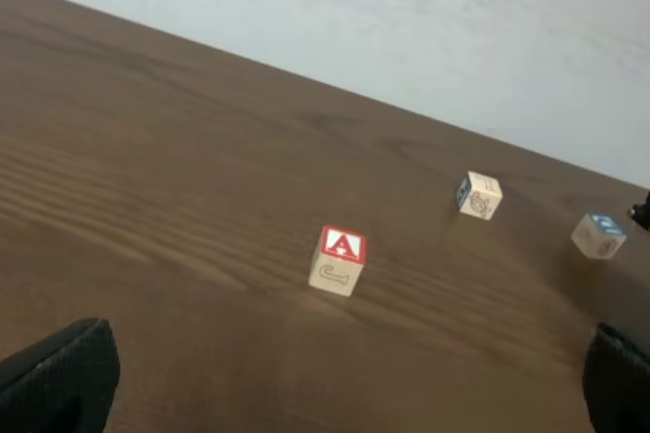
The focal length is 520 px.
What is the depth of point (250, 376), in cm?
27.1
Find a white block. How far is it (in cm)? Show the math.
Location: (598, 236)
Opposite edges: (581, 220), (614, 252)
Apparent span = sqrt((614 - 581)**2 + (252 - 220)**2) = 46 px
True span ~ 4.1 cm
Distance = focal length * true span / apparent span = 520 * 4.1 / 46 = 46.3 cm
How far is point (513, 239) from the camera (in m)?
0.460
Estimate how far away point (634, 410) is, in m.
0.079
